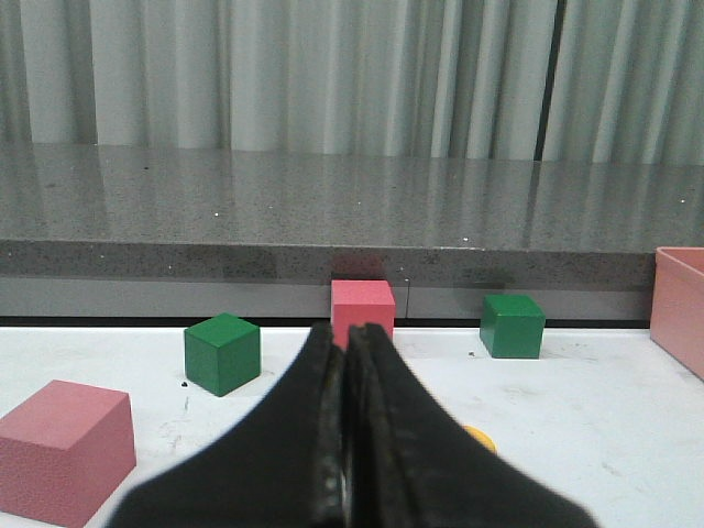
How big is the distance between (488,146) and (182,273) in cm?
84.4

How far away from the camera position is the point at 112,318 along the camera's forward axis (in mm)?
587

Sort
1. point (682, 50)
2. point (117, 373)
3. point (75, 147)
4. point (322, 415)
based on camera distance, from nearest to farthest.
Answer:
point (322, 415), point (117, 373), point (75, 147), point (682, 50)

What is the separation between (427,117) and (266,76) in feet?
1.165

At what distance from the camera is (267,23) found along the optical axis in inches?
42.88

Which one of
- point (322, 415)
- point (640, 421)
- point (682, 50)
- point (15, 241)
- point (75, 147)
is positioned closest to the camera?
point (322, 415)

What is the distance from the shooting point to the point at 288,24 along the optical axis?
1118mm

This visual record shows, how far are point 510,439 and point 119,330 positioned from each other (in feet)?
1.308

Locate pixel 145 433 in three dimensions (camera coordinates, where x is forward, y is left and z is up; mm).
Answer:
(413, 157, -148)

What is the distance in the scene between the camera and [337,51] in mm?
1104

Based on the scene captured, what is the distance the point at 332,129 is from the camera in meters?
1.153

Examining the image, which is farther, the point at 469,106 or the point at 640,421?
the point at 469,106

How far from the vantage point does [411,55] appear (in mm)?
1130

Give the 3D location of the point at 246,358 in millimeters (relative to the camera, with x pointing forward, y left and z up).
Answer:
(477, 94, -105)

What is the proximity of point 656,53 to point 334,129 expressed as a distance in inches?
28.17

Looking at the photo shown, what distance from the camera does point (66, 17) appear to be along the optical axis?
1.085 metres

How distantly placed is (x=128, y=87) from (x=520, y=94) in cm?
82.4

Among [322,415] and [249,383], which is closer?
[322,415]

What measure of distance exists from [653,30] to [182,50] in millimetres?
994

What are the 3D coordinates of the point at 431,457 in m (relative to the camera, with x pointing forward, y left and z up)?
(0.069, -0.010, -0.028)

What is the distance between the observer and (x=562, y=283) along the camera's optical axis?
0.597 metres

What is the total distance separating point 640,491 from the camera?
0.378m

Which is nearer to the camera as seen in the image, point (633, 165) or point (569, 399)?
point (569, 399)
